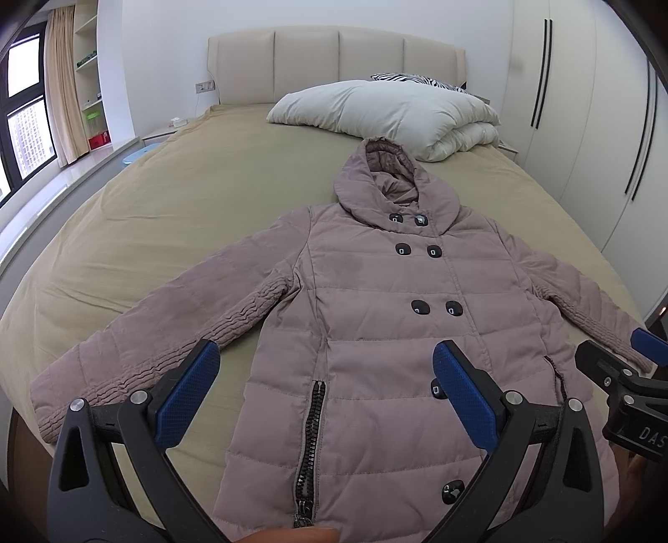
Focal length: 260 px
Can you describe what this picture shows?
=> A mauve padded garment with dark buttons is spread out with black and blue gripper jaws in front of it, while a puffy white duvet lies behind.
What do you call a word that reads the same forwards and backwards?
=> It is called a palindrome.
Work out how far the padded headboard near <334, 63> is from the camera's viewpoint.
=> The camera sees the padded headboard near <334, 63> at a depth of 127.9 centimetres.
Check whether the distance from the camera to the folded white duvet near <388, 113> is below 110 centimetres. True or false?
=> true
Give me the range from the camera to the tan bed near <167, 217>.
=> In camera coordinates, the tan bed near <167, 217> has a depth of 47.4 centimetres.
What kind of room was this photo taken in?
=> It was taken in a bedroom.
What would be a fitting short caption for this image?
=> Robot grippers meet a winter jacket
